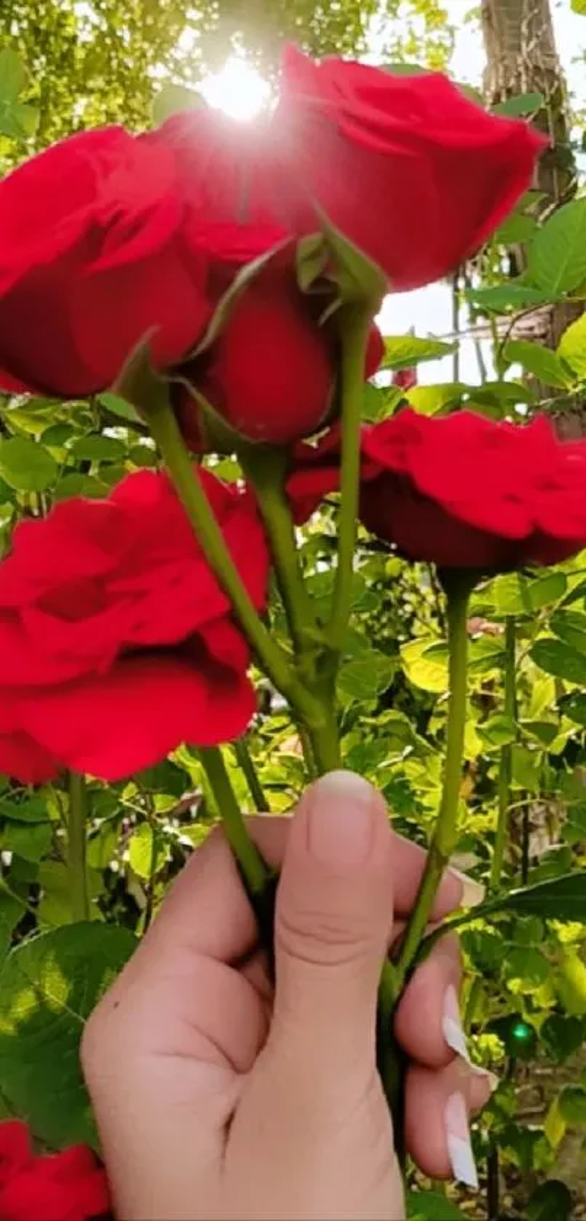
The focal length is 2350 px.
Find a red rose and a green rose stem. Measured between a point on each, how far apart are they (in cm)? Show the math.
Red rose: pixel (402, 160), depth ≈ 43.7 cm
Green rose stem: pixel (452, 774), depth ≈ 51.5 cm
Offset across the image ≈ 12.1 cm
Depth offset = 51.5 - 43.7 = 7.8 cm
Straight-line distance = √(offset across the image² + depth offset²) = √(12.1² + 7.8²) = 14.4 cm
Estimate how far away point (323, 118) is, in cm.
43.9
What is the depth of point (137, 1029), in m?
0.55
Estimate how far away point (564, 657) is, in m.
0.76
